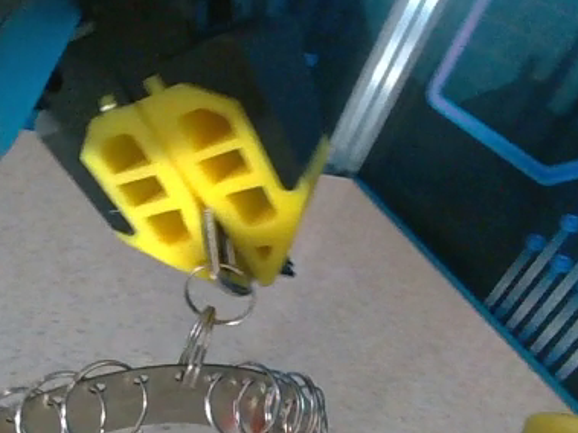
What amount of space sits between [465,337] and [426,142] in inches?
11.69

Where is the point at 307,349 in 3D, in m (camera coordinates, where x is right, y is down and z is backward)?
(0.014, 0.111, -0.499)

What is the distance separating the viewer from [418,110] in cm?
83.9

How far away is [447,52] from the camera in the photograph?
2.646ft

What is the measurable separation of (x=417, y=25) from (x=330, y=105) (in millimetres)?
157

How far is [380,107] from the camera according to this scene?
2.883 ft

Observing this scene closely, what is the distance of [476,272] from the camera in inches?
29.00

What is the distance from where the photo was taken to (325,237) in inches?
27.01

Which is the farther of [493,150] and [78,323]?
[493,150]

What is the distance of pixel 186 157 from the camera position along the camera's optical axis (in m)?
0.129

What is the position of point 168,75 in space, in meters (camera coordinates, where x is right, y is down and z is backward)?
(-0.024, -0.028, -0.116)

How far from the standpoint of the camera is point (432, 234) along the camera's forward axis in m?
0.798

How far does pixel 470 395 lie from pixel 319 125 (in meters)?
0.448

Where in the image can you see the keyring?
[125,392]

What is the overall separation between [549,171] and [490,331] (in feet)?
0.603

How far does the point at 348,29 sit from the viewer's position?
0.819 m

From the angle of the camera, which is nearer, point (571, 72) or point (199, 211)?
point (199, 211)

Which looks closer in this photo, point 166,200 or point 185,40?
point 185,40
